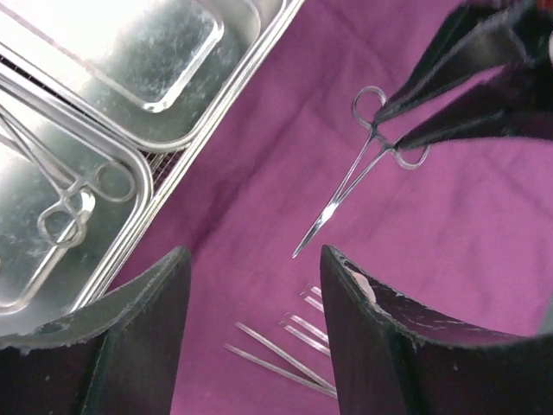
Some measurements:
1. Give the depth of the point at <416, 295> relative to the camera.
Depth: 32.3 cm.
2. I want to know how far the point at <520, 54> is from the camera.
It's about 14.5 cm away.
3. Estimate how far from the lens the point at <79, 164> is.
Looks like 24.2 cm.
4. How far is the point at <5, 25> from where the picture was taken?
It's 23.4 cm away.
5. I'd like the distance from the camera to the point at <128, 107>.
25.6 cm.
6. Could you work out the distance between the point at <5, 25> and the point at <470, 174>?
Somewhere around 38.4 cm.
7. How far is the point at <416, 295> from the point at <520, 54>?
The distance is about 22.4 cm.
